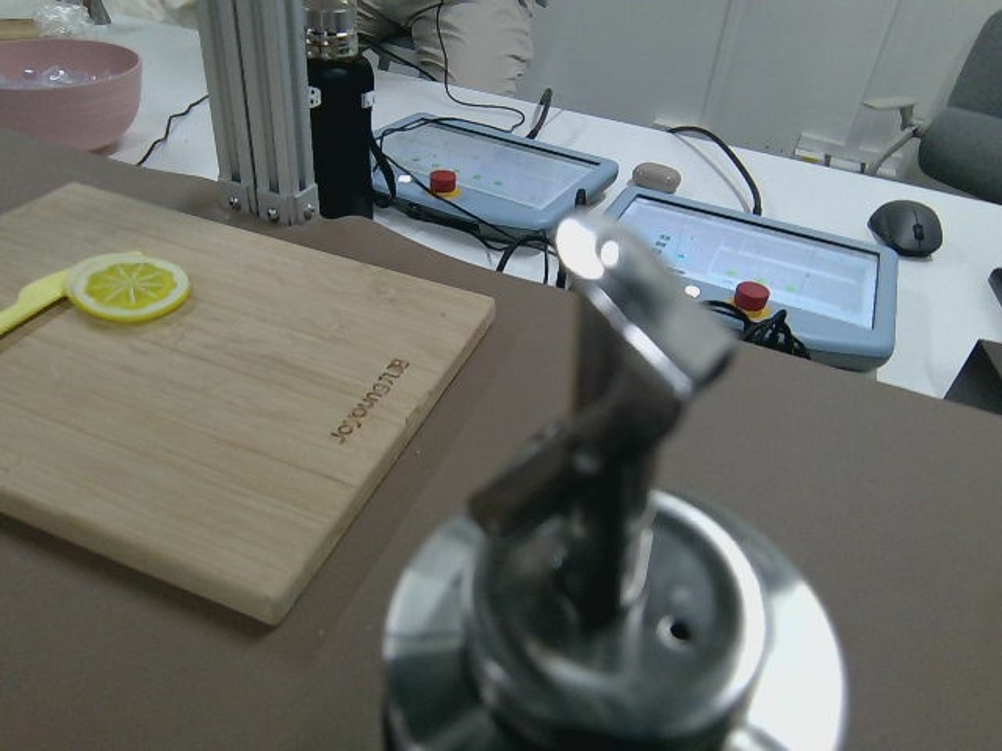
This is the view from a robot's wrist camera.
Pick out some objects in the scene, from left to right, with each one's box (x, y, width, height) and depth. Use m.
1. wooden cutting board: [0, 185, 493, 439], 0.329 m
2. pink bowl: [0, 38, 141, 112], 0.793 m
3. yellow lemon slice utensil: [0, 252, 191, 84], 0.406 m
4. black bottle: [305, 0, 69, 217], 0.588 m
5. black computer mouse: [867, 200, 76, 57], 0.829 m

